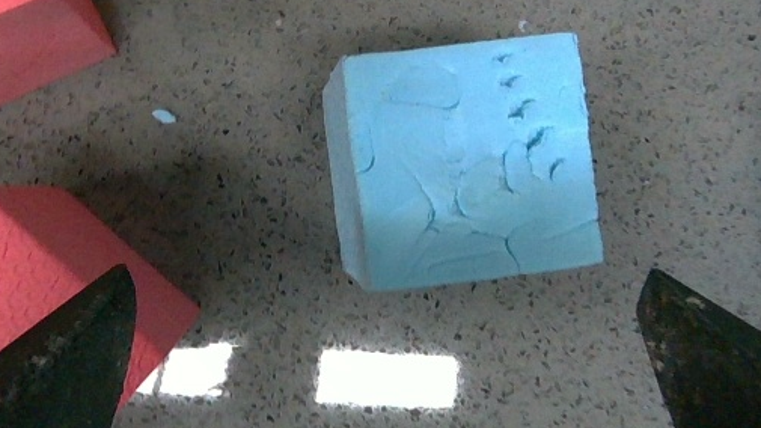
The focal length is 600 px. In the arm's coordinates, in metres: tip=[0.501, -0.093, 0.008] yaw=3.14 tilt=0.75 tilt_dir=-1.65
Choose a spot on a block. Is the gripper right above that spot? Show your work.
Block: at (463, 175)
Where the gripper would land: (330, 303)
Offset right in the image ≈ 0.026 m
Offset up in the image ≈ 0.029 m
Image right, in the arm's axes = (cos(yaw), sin(yaw)) = (cos(3.14), sin(3.14)) = (-1.000, 0.002)
Image up, in the arm's axes = (-sin(yaw), cos(yaw)) = (-0.002, -1.000)
Move = offset right * image right + offset up * image up = 0.026 * (-1.000, 0.002) + 0.029 * (-0.002, -1.000) = (-0.026, -0.029) m
Goal = tip + move = (0.501, -0.093) + (-0.026, -0.029) = (0.475, -0.122) m
Length of the move = sqrt((-0.026)^2 + (-0.029)^2) = 0.039 m
Lined up (within 0.02 m)? 0.039 >= 0.02, so no
